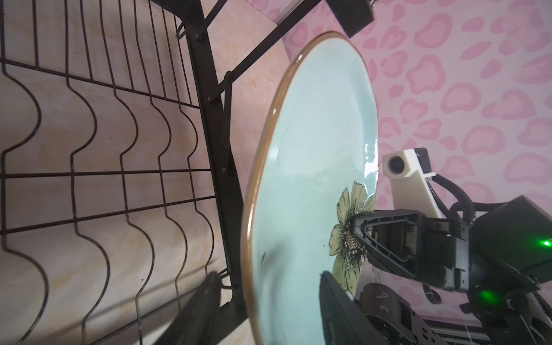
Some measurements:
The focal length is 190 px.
### Tell me how far it is between pixel (376, 231) and pixel (297, 213). Use inches. Just the number.
6.5

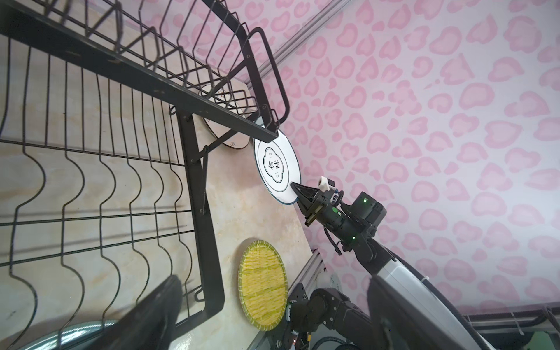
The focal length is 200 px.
### Tell me how far it is between pixel (457, 308) and pixel (117, 153). Use inches. Just the number.
38.3

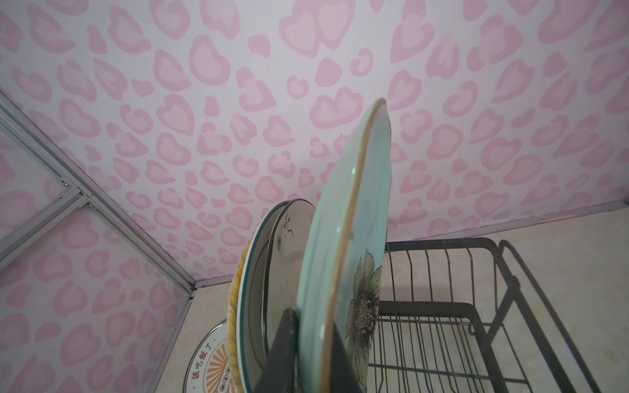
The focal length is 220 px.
### Tell me how far it is between pixel (309, 320) and pixel (170, 371). Use inches. Just the number.
26.5

